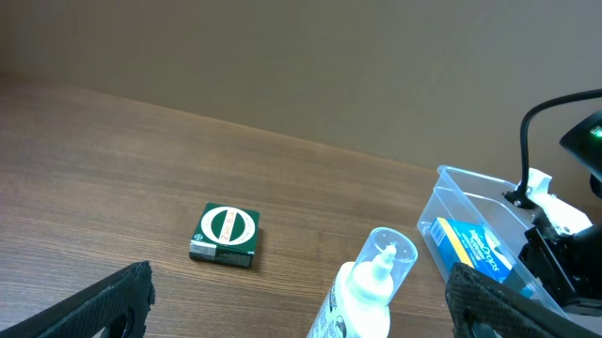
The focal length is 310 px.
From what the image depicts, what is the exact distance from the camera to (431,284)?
1.192ft

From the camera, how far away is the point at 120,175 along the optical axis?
384mm

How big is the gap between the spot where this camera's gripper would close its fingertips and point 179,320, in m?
0.202

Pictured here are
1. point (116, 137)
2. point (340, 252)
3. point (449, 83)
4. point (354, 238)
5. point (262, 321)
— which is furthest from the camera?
point (449, 83)

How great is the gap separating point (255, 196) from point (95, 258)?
19.6cm

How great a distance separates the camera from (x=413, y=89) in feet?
1.892

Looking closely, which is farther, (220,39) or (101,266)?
(220,39)

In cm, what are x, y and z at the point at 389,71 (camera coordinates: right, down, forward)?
(16.1, -18.1, 55.9)

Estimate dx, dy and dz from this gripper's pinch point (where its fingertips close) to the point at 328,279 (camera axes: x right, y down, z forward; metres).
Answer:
(0.029, 0.084, 0.233)

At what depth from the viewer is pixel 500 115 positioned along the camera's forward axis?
1.991ft

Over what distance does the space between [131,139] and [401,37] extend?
47.4 cm

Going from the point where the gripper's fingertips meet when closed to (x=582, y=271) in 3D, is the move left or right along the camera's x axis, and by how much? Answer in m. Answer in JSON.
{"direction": "right", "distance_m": 0.234}

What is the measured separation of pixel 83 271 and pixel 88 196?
0.356ft

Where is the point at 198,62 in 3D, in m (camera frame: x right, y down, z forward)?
(-0.187, -0.193, 0.545)

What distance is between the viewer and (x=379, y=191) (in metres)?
0.524

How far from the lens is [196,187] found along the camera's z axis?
40.3 centimetres

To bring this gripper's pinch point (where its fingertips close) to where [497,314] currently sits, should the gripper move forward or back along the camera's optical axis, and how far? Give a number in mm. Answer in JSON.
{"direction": "back", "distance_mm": 24}

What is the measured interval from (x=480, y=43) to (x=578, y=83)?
0.728 ft

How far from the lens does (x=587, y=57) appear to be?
1.805 feet

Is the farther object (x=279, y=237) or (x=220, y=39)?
(x=220, y=39)

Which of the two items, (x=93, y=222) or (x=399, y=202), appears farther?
(x=399, y=202)

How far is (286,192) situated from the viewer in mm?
445

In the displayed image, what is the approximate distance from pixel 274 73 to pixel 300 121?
106 mm

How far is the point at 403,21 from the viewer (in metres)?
0.514

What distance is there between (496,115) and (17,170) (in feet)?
2.516

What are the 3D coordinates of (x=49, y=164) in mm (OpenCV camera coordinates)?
(-305, -6, 364)

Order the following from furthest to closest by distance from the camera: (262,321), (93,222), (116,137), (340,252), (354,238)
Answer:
(116,137), (354,238), (340,252), (93,222), (262,321)
